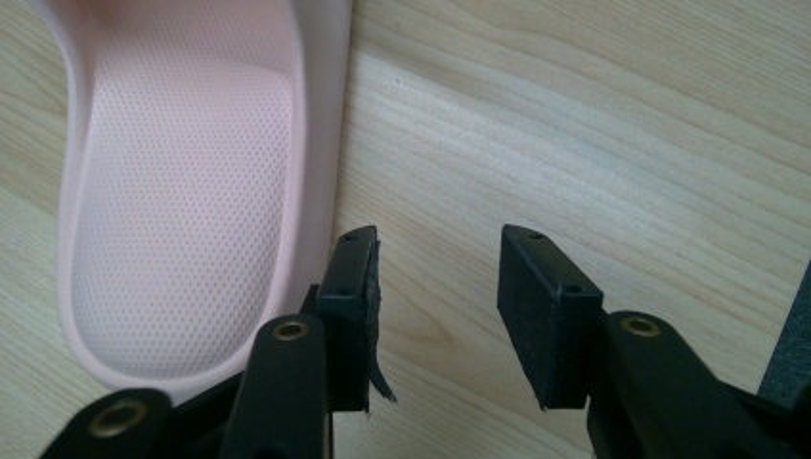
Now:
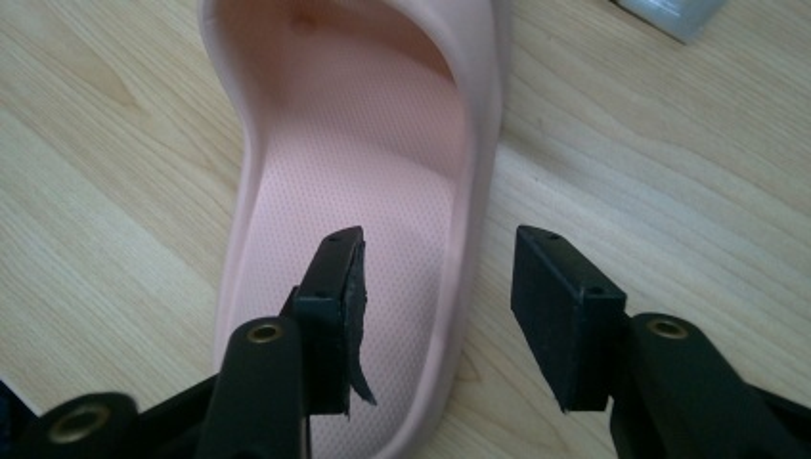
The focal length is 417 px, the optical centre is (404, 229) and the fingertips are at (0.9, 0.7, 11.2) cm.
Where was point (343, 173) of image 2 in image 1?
[182, 87]
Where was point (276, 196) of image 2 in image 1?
[110, 122]
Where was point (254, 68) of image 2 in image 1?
out of view
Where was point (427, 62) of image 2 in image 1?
out of view
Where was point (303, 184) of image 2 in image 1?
[139, 106]
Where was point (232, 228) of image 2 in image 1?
[64, 171]
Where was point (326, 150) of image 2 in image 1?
[163, 68]
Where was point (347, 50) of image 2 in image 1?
out of view
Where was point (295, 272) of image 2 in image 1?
[133, 209]
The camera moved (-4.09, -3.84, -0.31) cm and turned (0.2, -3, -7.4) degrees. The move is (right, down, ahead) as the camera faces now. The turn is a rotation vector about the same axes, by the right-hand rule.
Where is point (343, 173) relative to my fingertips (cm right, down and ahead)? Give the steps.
Same point in image 1: (182, 87)
Lens distortion: small
Corrected for the turn = (182, 87) rotated by (-0.2, 3, 7.4) degrees = (229, 67)
Shift in x = 229 − 343 = -114 px
Pixels from centre = 229 − 404 = -175 px
Depth = (focal length × move right − pixels from centre × move ahead) / shift = (417 × (-4.09) − (-175) × (-0.31)) / (-114) = (-1705.53 − 54.25) / (-114) = -1759.78 / (-114) = 15.4 cm
Right of the camera = (x − centre x) × depth / focal length = (343 − 404) × 15.4 / 417 = -2.3 cm
Down from the camera = (y − centre y) × depth / focal length = (173 − 229) × 15.4 / 417 = -2.1 cm
Offset = (right, down, depth) − fingertips = (-2.3, -2.1, 15.4) − (0.9, 0.7, 11.2) = (-3.2, -2.8, 4.2) cm
Would the fingertips close on that exact spot? no
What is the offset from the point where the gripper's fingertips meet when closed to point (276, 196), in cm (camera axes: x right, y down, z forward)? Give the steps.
Same point in image 1: (110, 122)
Lens distortion: small
Corrected for the turn = (110, 122) rotated by (-0.2, 3, 7.4) degrees = (157, 93)
Shift in x = 157 − 276 = -119 px
Pixels from centre = 157 − 404 = -247 px
Depth = (focal length × move right − pixels from centre × move ahead) / shift = (417 × (-4.09) − (-247) × (-0.31)) / (-119) = (-1705.53 − 76.57) / (-119) = -1782.1 / (-119) = 15.0 cm
Right of the camera = (x − centre x) × depth / focal length = (276 − 404) × 15.0 / 417 = -4.6 cm
Down from the camera = (y − centre y) × depth / focal length = (196 − 229) × 15.0 / 417 = -1.2 cm
Offset = (right, down, depth) − fingertips = (-4.6, -1.2, 15.0) − (0.9, 0.7, 11.2) = (-5.5, -1.9, 3.8) cm
Would the fingertips close on that exact spot? no
